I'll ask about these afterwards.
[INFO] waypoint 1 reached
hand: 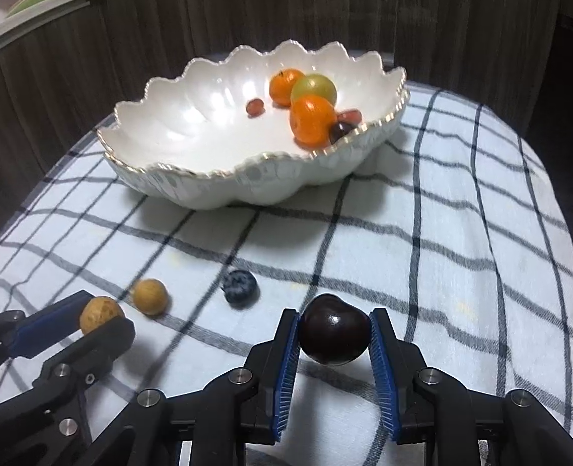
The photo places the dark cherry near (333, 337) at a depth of 4 inches.
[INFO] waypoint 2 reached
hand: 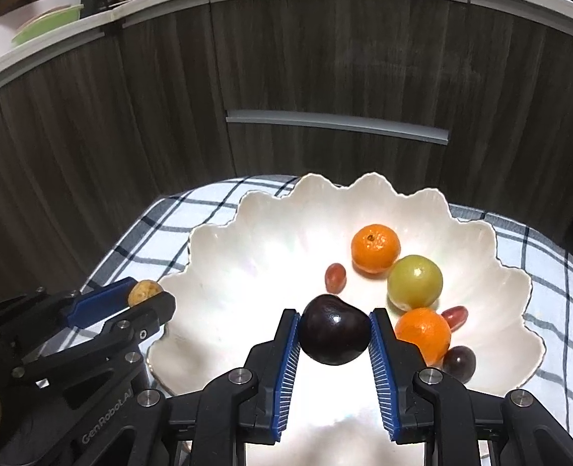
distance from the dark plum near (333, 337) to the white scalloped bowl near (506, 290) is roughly 7 inches
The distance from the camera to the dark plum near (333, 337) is 4 inches.
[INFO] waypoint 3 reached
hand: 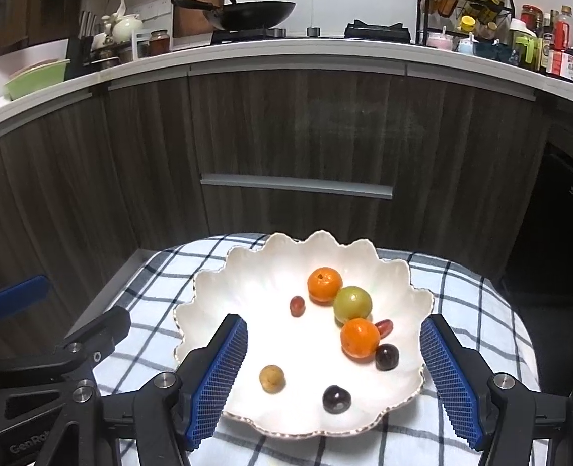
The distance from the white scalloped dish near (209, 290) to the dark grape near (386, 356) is 9 inches.
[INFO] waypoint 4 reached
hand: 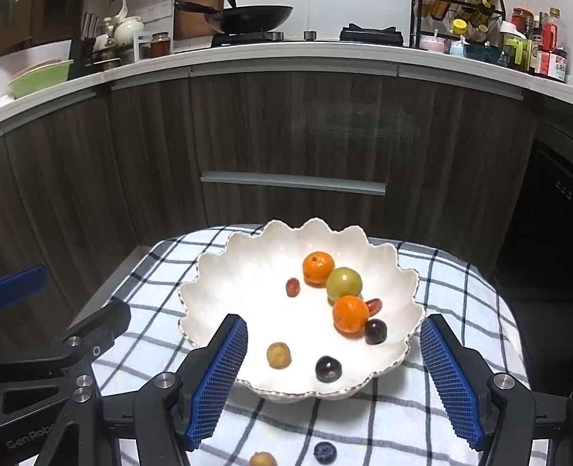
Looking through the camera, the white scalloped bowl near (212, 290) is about 16 inches away.
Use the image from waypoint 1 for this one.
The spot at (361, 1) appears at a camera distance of 23 inches.
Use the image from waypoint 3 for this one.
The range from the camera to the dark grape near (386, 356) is 12 inches.
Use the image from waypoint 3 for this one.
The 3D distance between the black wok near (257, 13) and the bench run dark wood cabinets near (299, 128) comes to 18 inches.
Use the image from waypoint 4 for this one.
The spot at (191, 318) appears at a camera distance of 13 inches.
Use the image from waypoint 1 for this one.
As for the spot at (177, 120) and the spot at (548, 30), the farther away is the spot at (548, 30).
